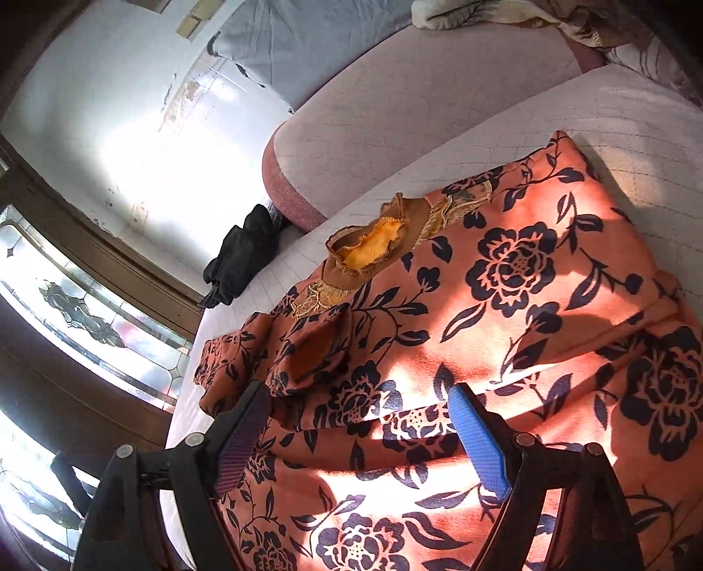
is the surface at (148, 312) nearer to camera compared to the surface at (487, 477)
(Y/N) N
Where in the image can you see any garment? (519, 281)
